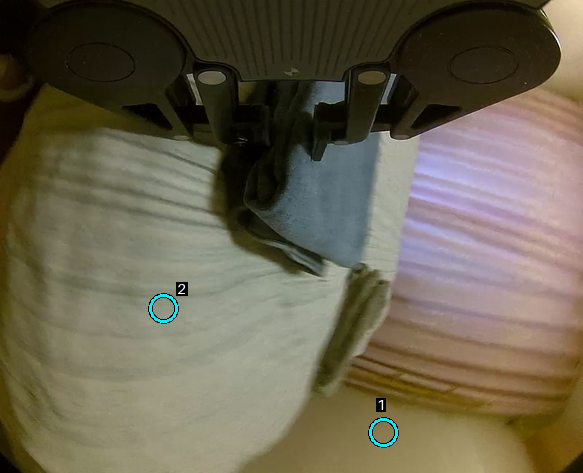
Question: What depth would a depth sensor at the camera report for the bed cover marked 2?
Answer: Around 11.6 cm

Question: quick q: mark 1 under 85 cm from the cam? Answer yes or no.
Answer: No

